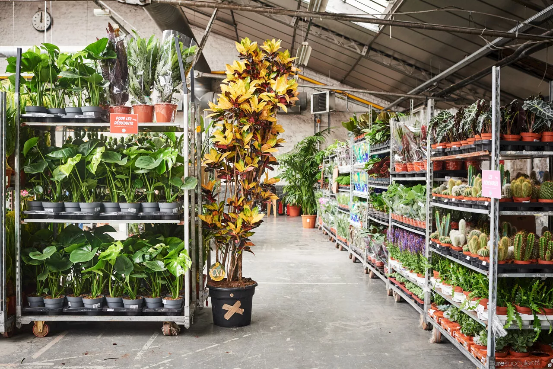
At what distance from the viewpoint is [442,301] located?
3.55m

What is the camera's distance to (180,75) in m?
3.52

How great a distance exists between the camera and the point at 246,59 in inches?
146

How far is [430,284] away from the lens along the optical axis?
3.58 m

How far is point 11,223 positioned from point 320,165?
8.07 metres

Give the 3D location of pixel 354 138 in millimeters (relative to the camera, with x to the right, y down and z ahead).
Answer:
(1183, -691, 6703)

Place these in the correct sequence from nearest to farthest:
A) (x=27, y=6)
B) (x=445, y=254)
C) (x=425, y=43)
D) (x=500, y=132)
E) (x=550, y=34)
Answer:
1. (x=500, y=132)
2. (x=445, y=254)
3. (x=550, y=34)
4. (x=425, y=43)
5. (x=27, y=6)

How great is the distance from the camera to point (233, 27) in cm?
1325

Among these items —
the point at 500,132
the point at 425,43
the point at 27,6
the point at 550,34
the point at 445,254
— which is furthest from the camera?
the point at 27,6

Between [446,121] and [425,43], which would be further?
[425,43]

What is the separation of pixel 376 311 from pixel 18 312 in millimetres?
3047

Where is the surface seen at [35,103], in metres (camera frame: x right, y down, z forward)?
(-1.92, -0.65, 3.54)

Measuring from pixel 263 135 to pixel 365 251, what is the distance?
8.88ft

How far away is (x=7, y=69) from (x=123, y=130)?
3.63 ft

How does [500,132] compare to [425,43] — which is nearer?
[500,132]

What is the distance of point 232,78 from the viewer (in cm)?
368

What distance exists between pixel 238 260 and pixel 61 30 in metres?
13.4

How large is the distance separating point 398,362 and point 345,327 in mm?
800

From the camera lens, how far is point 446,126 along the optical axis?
11.2 ft

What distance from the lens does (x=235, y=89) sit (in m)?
3.54

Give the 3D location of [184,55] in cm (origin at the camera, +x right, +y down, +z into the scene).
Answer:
(-74, -104, 359)

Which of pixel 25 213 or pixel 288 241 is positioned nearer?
pixel 25 213

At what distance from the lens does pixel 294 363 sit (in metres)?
3.00
